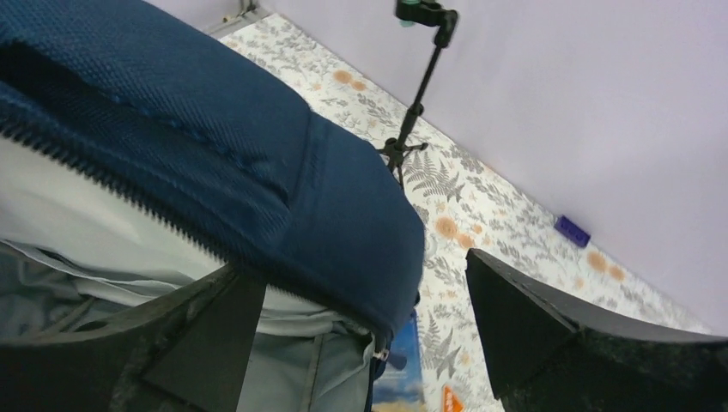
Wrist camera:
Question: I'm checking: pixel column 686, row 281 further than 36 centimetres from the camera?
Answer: Yes.

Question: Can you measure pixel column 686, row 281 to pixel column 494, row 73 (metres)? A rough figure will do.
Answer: ~0.48 metres.

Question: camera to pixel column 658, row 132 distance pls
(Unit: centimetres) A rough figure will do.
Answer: ~51 centimetres.

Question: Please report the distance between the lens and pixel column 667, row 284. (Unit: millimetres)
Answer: ~653 millimetres.

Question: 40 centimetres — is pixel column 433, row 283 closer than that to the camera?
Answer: No.

